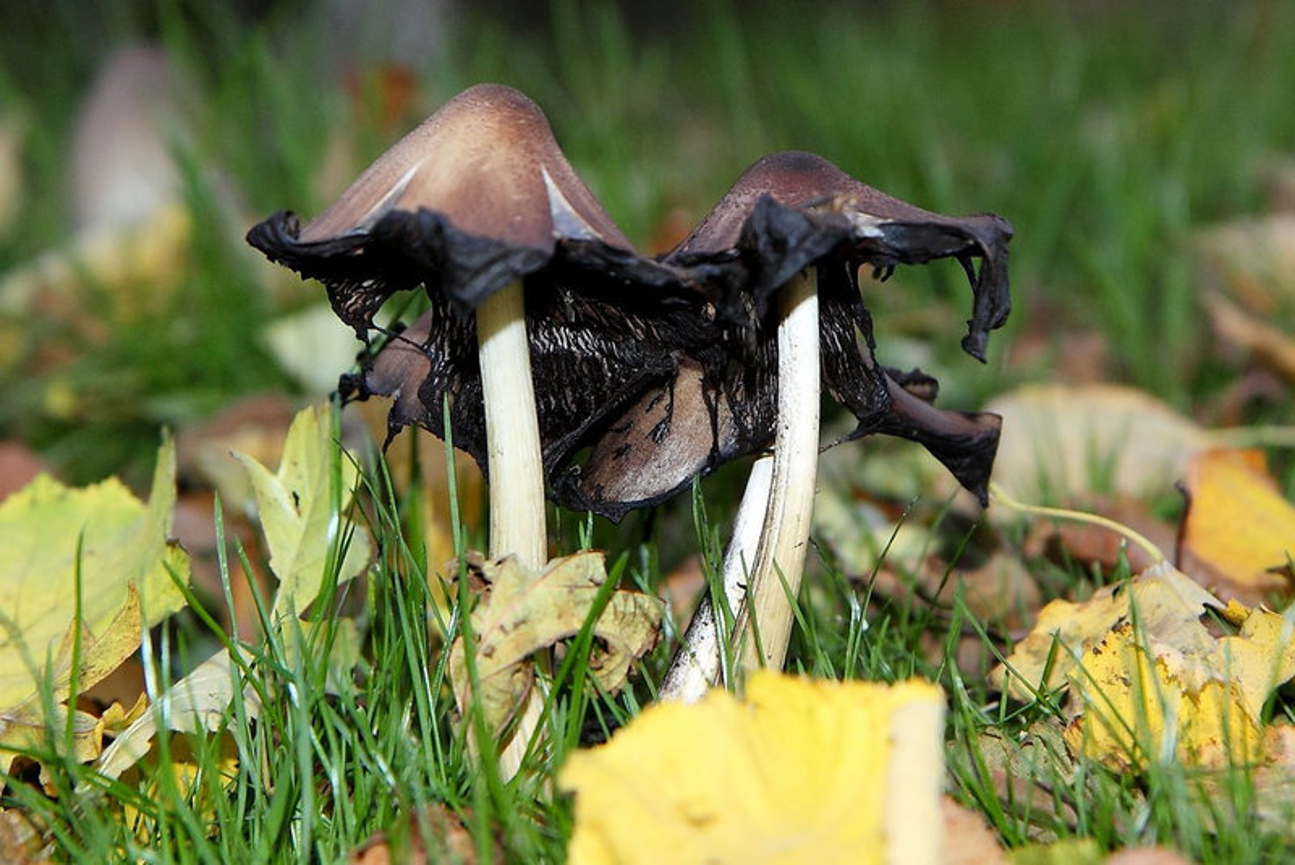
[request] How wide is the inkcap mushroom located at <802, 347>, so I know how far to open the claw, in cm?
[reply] 6.2 centimeters
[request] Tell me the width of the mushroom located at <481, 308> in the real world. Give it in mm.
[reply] 52 millimeters
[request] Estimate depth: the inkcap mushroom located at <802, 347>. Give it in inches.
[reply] 13.0 inches
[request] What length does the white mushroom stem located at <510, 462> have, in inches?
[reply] 3.2 inches
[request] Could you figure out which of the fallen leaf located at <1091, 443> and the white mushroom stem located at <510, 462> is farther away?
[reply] The fallen leaf
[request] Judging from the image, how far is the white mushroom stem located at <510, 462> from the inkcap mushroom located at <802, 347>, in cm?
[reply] 5.3 centimeters
